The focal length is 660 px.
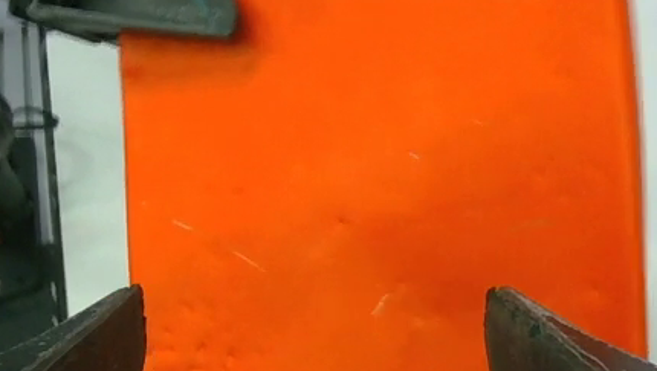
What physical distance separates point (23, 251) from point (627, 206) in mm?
524

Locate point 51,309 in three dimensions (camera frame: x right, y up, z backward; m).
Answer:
(-0.228, -0.102, -0.534)

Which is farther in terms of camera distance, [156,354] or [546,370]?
[156,354]

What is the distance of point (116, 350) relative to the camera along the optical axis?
12.3 cm

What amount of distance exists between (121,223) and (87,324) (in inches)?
19.70

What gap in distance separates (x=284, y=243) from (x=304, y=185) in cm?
2.2

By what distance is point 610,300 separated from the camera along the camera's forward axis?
7.19 inches

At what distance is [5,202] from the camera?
570 millimetres

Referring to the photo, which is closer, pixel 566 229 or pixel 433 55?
pixel 566 229

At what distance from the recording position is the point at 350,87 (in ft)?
0.73

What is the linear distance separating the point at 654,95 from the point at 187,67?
0.56m

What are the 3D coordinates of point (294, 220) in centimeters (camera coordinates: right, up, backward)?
(-1.2, -1.3, -23.1)

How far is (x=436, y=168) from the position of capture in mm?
209

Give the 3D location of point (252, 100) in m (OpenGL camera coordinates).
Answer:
(-0.027, 0.030, -0.239)

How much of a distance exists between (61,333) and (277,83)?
5.59 inches

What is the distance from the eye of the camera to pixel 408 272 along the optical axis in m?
0.21

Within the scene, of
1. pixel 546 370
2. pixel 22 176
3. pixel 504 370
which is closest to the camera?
pixel 546 370

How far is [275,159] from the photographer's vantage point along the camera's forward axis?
23.5cm

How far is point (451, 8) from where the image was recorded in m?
0.21

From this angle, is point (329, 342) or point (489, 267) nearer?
point (489, 267)

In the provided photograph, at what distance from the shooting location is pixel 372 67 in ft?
0.72

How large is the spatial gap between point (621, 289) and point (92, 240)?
19.53 inches

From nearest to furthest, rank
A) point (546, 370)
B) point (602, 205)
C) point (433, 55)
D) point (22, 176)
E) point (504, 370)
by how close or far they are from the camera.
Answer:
point (546, 370), point (504, 370), point (602, 205), point (433, 55), point (22, 176)
